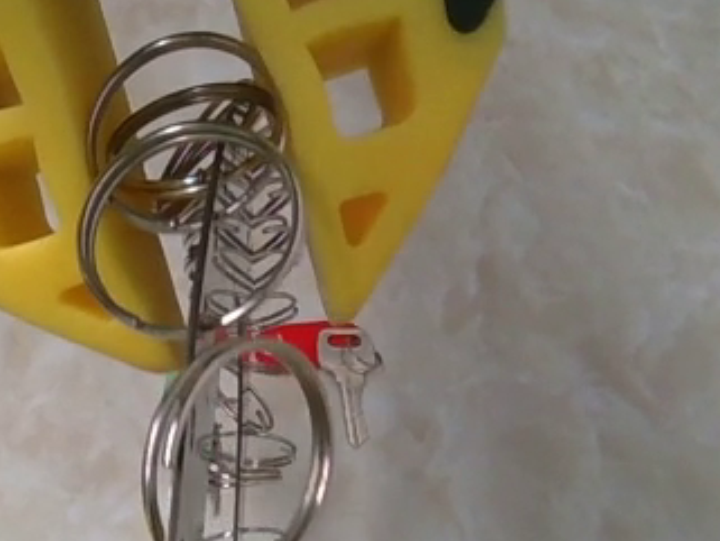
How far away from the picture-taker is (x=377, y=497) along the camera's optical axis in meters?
0.34

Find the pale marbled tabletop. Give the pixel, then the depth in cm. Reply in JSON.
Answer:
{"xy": [651, 218], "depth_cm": 46.8}

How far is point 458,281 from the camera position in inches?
16.29

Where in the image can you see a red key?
(308, 346)

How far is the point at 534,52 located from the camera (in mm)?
530

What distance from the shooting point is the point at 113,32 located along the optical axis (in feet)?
1.51

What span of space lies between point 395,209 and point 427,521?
0.853 feet

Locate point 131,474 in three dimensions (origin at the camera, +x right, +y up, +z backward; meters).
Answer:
(-0.086, -0.077, -0.320)

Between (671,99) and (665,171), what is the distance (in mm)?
61

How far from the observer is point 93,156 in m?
0.10

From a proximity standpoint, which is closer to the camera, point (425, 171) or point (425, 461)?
point (425, 171)

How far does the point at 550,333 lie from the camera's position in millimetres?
408

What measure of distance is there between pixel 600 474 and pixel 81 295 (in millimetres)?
310

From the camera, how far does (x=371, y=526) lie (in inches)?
13.08

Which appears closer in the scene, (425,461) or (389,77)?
(389,77)

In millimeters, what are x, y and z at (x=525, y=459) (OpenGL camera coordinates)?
(67, -77, -366)

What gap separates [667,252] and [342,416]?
0.20 metres

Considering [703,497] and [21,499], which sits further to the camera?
[703,497]

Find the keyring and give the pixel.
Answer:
(243, 443)

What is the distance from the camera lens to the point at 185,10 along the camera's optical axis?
484 millimetres
